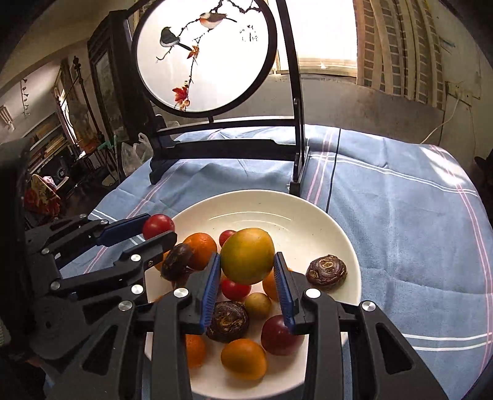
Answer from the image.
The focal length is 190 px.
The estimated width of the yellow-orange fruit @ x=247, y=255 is 0.034 metres.
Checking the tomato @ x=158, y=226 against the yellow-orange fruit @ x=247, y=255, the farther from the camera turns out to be the tomato.
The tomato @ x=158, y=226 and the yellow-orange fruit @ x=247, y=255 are 0.085 metres apart.
